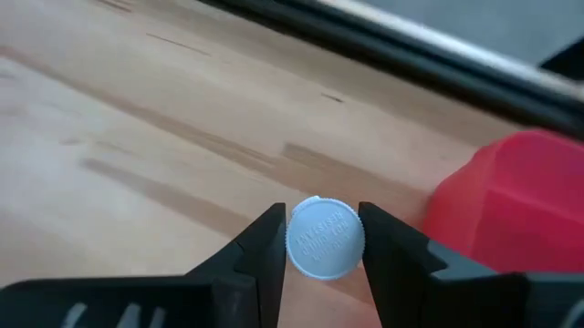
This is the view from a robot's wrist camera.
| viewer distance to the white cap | 9 cm. |
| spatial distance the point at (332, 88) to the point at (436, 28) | 8 cm. |
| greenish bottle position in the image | No greenish bottle visible. |
